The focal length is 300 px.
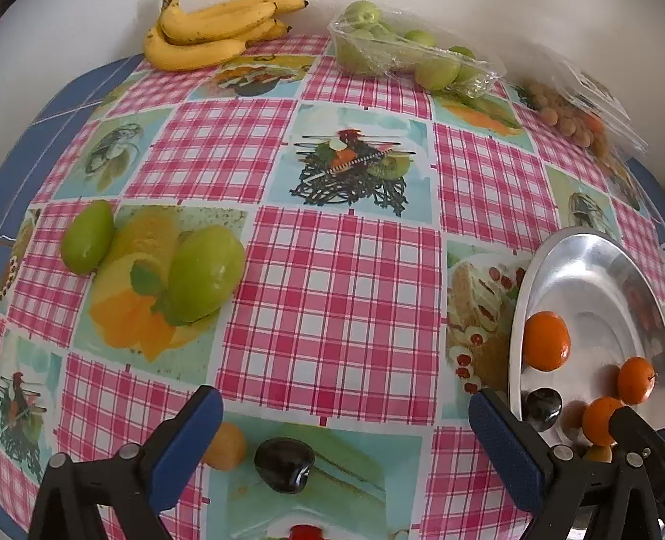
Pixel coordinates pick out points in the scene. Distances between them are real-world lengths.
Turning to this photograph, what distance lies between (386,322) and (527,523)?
0.175 m

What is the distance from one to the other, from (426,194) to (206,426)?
0.650 ft

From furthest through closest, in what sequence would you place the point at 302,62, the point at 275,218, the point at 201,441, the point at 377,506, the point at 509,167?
the point at 302,62 → the point at 509,167 → the point at 275,218 → the point at 377,506 → the point at 201,441

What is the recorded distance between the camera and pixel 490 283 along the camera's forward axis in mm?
180

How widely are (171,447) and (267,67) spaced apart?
36.1 centimetres

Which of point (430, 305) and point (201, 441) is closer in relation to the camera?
point (201, 441)

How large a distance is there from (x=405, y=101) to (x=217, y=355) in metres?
0.273

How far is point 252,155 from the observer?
21.4cm

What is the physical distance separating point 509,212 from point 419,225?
0.287ft

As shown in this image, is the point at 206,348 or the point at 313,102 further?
the point at 313,102

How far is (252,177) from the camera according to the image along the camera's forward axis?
0.205 m

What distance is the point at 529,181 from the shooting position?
0.226 m

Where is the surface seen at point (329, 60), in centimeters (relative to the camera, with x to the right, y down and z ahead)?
(-0.6, -25.6, 29.4)

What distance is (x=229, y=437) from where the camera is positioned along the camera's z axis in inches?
4.70

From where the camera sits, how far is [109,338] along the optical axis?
151mm

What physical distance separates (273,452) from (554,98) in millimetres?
511

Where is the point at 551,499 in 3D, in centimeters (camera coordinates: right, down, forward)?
(5.3, 5.3, 4.0)

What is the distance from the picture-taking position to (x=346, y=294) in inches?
6.76

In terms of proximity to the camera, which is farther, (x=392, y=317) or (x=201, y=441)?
(x=392, y=317)

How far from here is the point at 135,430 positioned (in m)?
0.129

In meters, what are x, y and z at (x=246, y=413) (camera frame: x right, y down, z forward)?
(-0.047, 0.075, 0.140)

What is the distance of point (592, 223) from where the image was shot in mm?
215

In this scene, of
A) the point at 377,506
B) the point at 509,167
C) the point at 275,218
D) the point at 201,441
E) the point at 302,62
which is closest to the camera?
the point at 201,441
